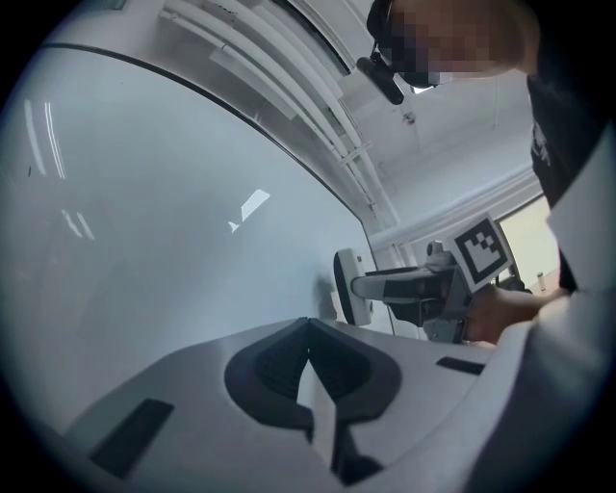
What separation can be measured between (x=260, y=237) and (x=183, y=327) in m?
0.116

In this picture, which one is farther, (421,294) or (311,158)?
(311,158)

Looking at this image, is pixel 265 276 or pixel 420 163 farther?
pixel 420 163

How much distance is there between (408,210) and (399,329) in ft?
5.765

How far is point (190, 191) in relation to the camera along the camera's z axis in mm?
111

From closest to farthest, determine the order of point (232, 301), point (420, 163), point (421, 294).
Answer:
1. point (232, 301)
2. point (421, 294)
3. point (420, 163)

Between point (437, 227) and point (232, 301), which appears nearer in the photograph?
point (232, 301)

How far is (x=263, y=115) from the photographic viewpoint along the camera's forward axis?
3.296 feet

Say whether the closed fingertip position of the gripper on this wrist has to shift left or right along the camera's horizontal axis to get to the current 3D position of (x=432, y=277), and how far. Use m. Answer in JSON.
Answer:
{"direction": "right", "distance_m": 0.128}

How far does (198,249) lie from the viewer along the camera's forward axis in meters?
0.104

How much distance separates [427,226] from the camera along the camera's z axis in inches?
57.61

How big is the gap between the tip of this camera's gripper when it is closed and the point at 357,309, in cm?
10.3

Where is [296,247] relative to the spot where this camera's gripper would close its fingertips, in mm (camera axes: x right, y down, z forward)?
(-24, -51, 100)

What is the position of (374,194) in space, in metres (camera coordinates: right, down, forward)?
(1.064, -0.820, 2.114)

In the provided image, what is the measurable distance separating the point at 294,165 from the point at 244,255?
0.261 metres

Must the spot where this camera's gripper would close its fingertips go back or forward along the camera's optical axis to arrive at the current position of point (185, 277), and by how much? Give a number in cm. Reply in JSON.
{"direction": "back", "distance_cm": 2.1}

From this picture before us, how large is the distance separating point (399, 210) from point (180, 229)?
2432mm

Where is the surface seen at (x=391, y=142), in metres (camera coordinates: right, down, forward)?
(1.290, -1.605, 1.782)

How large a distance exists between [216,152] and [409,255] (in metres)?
2.230

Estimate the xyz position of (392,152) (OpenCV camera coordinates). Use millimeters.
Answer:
(1383, -1543, 1939)

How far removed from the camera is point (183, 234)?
97 millimetres

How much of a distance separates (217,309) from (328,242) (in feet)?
0.791

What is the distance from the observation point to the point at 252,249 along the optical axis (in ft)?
0.490

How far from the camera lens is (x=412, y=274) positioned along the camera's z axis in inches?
5.60

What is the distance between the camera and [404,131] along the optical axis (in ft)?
5.190

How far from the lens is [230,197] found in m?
0.147

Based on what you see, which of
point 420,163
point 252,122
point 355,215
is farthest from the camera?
point 420,163
